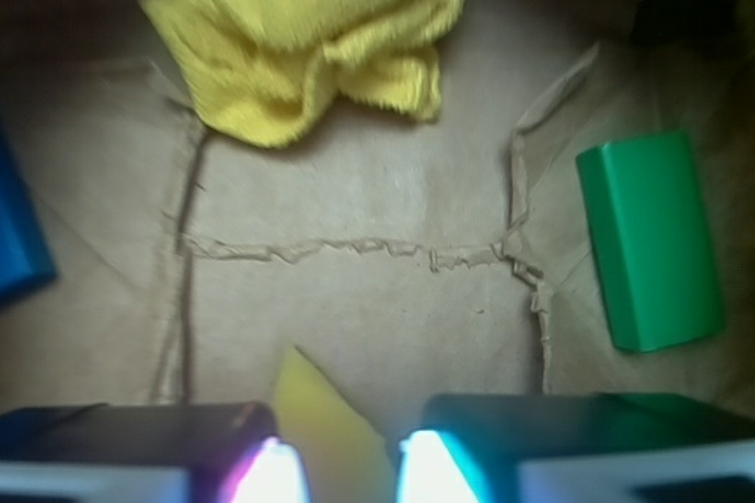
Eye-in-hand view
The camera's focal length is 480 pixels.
The paper bag and the yellow cloth: which one is nearer to the camera?
Answer:
the yellow cloth
How long is the green sponge please?
Answer:
0.062 meters
The green sponge width?
Answer:
0.034 meters
